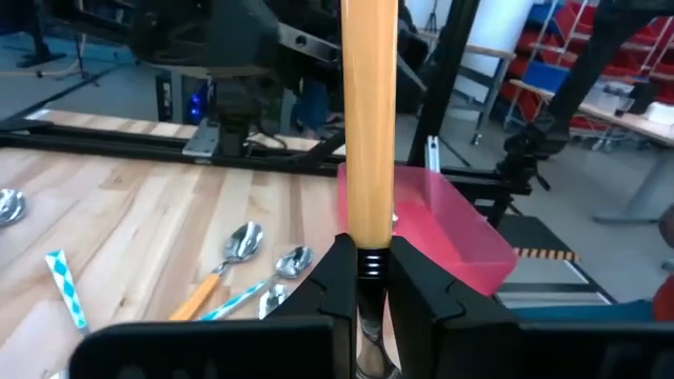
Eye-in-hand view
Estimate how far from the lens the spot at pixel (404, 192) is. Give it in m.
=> 0.628
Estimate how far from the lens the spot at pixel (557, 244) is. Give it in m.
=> 2.279
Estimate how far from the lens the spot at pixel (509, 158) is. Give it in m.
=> 0.745
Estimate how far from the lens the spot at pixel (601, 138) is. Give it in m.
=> 4.563
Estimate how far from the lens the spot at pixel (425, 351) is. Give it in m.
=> 0.071
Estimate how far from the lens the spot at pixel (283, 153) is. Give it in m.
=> 0.684
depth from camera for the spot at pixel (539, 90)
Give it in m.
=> 3.430
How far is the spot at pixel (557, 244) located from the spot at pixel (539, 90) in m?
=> 1.891
